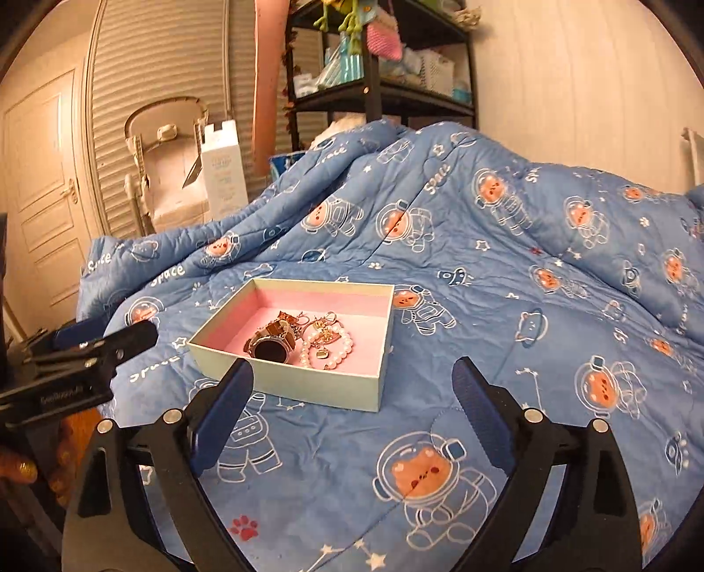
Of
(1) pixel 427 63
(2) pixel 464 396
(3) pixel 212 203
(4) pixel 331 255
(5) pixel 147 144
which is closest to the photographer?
(2) pixel 464 396

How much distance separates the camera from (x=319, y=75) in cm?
85.3

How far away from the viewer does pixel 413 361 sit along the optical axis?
0.279 m

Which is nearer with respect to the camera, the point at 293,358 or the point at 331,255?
the point at 293,358

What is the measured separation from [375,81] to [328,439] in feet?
2.867

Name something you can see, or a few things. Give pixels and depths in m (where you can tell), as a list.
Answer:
- watch (269, 347): 0.268 m
- pearl bracelet (339, 347)

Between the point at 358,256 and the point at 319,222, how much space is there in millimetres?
95

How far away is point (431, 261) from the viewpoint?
0.459 meters

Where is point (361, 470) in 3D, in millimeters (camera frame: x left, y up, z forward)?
(-8, -147, 177)

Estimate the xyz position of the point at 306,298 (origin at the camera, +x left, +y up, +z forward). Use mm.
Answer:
(61, -19, 362)

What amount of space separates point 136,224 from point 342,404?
1447 millimetres

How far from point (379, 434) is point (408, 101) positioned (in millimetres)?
1082

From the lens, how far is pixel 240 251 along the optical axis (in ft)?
1.595

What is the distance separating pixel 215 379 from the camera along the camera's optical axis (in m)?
0.260

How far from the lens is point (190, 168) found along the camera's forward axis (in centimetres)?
123.3

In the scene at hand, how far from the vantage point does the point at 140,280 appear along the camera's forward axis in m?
0.384

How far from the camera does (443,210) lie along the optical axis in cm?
46.3

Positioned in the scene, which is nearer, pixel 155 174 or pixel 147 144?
pixel 147 144
